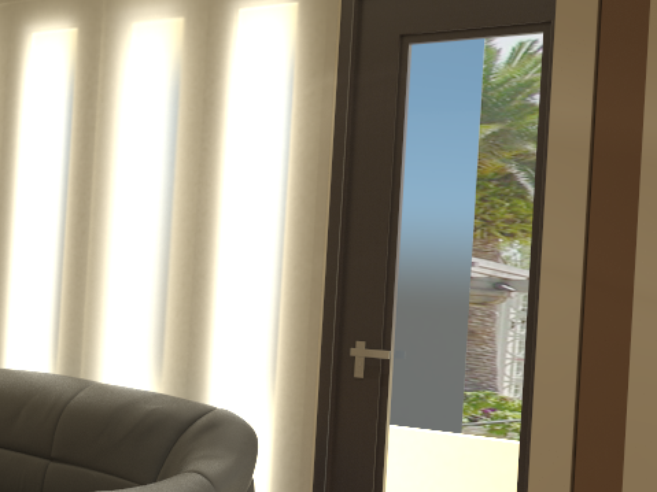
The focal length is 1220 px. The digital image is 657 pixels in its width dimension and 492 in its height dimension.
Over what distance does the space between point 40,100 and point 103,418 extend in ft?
5.13

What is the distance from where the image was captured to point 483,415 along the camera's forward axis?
4171 mm

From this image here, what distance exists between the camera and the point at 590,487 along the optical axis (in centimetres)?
99

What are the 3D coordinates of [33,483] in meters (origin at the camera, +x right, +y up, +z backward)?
(-1.11, -0.89, -4.47)

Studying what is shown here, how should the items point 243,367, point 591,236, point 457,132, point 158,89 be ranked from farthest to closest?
point 158,89 > point 243,367 > point 457,132 > point 591,236

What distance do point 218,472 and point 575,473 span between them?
10.5 feet

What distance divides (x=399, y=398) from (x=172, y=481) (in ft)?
2.91

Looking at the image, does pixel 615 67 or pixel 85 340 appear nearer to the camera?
pixel 615 67

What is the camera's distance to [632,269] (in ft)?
3.24

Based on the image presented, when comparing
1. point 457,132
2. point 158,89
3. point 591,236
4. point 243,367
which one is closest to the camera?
point 591,236

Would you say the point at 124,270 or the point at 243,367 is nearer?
the point at 243,367

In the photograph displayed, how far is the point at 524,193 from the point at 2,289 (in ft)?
7.80

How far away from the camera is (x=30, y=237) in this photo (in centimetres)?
518

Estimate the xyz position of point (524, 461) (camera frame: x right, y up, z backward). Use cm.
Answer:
(64, -71, -407)

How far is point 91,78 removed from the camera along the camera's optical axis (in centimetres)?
507

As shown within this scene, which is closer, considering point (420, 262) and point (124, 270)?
point (420, 262)

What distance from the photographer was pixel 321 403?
442 cm

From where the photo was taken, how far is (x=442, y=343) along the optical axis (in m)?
4.27

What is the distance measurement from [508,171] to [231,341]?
48.0 inches

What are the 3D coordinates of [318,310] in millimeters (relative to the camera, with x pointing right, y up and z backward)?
(-37, -234, -4435)

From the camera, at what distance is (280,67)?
460 cm

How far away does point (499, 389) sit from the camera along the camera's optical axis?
4149 mm

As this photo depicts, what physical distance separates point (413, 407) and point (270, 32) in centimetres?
150
